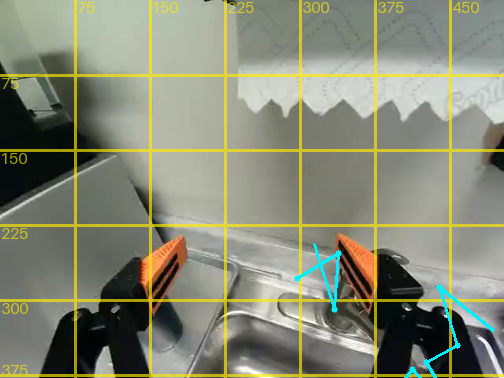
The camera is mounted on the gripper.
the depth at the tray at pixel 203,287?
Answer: 0.483m
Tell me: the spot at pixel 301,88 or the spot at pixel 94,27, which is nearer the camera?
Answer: the spot at pixel 301,88
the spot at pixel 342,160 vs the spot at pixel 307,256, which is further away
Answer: the spot at pixel 307,256
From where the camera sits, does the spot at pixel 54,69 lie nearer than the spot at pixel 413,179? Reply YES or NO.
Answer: NO
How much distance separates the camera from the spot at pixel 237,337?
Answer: 0.475m
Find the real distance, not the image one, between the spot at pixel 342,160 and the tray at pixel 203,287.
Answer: 0.440m
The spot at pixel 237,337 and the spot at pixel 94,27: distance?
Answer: 0.709m
